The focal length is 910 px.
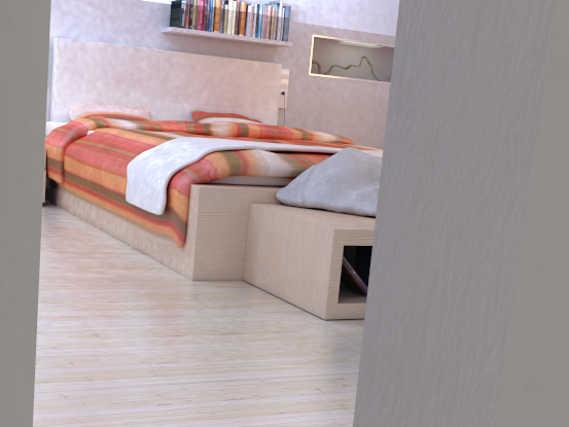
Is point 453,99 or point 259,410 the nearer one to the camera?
point 453,99

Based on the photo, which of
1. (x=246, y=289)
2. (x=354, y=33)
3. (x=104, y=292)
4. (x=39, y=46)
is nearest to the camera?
(x=39, y=46)

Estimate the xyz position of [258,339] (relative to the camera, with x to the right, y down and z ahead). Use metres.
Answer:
(-0.08, 0.37, 2.67)

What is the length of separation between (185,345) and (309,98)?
467 centimetres

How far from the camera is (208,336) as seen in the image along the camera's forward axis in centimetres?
264

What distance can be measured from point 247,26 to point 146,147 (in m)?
2.54

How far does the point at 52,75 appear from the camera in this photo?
6.07 m

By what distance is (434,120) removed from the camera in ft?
2.78

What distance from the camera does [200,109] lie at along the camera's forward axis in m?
6.50

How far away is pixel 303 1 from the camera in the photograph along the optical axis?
6.87 m

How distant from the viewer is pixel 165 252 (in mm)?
3719

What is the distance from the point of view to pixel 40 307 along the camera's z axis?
2810 millimetres

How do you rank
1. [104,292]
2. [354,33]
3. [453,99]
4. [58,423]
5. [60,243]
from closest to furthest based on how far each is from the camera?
1. [453,99]
2. [58,423]
3. [104,292]
4. [60,243]
5. [354,33]

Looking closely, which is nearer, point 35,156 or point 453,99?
point 35,156

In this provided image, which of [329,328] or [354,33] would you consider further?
[354,33]

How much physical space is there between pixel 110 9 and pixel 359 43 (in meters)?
2.12

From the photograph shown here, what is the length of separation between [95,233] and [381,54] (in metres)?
3.87

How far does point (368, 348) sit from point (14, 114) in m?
0.41

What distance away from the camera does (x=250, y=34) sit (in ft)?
21.3

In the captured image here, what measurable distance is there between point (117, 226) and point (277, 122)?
2.82m

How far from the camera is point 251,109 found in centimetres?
669

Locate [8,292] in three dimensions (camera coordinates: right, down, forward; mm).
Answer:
(-247, 71, 813)

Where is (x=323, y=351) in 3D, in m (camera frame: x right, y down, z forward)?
(0.11, 0.40, 2.60)
